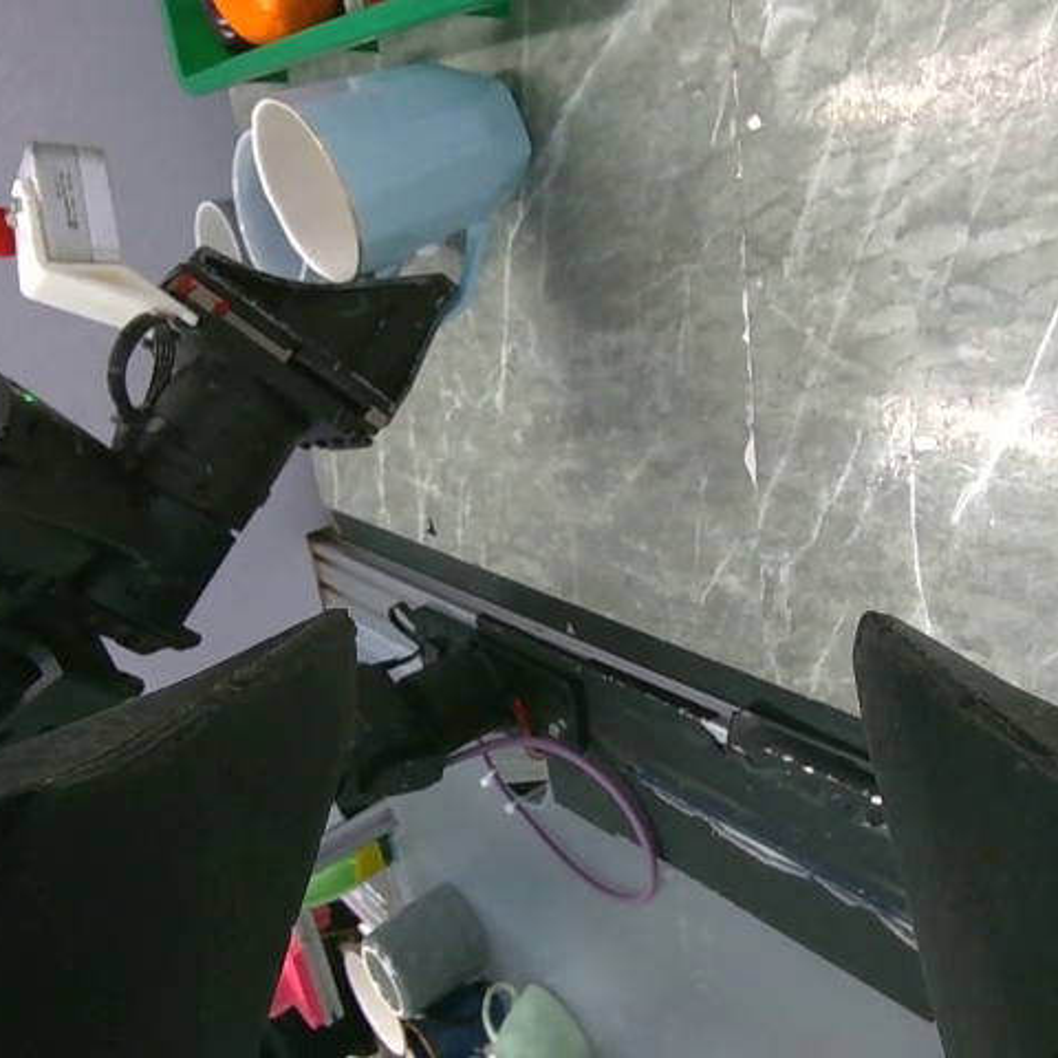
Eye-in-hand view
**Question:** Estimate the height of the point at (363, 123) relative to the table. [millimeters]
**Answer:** 98

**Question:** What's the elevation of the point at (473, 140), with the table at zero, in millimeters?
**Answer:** 46

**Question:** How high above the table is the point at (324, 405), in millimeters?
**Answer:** 148

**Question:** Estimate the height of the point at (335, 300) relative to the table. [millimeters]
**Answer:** 123

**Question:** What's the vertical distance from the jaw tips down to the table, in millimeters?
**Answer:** 211

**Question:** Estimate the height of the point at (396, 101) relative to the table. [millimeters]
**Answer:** 79

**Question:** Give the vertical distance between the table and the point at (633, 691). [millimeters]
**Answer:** 0

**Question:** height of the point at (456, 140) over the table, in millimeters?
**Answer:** 55

